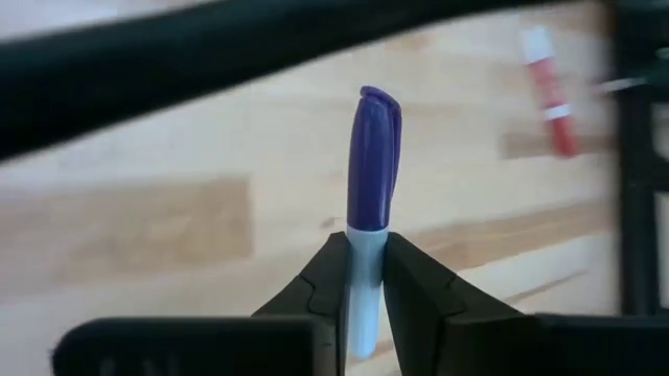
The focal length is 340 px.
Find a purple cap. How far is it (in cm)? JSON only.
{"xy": [377, 125], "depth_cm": 8.8}
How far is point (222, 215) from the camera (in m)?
0.187
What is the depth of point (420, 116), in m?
0.255
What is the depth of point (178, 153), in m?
0.176
